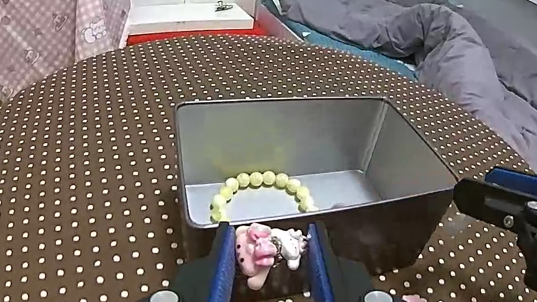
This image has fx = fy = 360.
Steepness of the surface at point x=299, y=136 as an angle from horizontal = 88 degrees
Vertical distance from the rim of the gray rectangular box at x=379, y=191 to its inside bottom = 61 millimetres
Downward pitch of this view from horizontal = 38 degrees
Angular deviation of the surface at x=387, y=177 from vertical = 2 degrees
